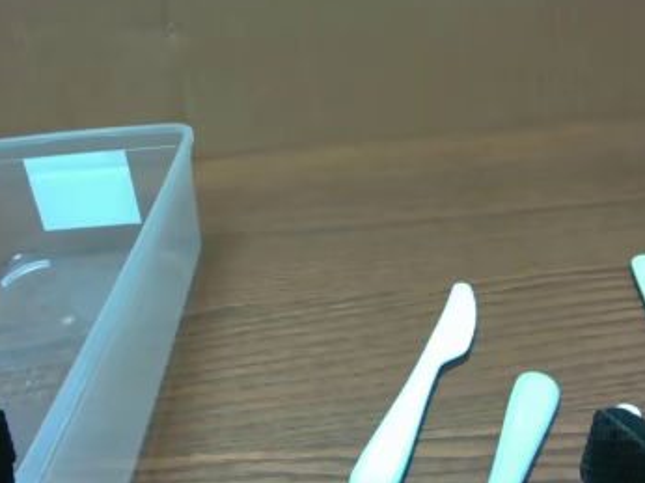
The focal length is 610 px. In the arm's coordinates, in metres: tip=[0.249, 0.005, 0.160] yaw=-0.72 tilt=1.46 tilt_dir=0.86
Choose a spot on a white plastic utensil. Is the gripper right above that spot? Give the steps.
White plastic utensil: at (379, 469)
Where the gripper would land: below the picture
Gap right in the picture ≈ 0.023 m
Gap up in the picture ≈ 0.120 m
Picture right, in the arm's axes = (cos(yaw), sin(yaw)) = (cos(-0.72), sin(-0.72)) = (0.752, -0.659)
Picture up, in the arm's axes = (-sin(yaw), cos(yaw)) = (0.659, 0.752)
Move = gap right × picture right + gap up × picture up = 0.023 × (0.752, -0.659) + 0.120 × (0.659, 0.752) = (0.096, 0.075) m
Target = tip + move = (0.249, 0.005) + (0.096, 0.075) = (0.345, 0.080) m
Length of the move = √(0.096² + 0.075²) = 0.122 m
Lined up (within 0.02 m)? 0.122 ≥ 0.02, so no
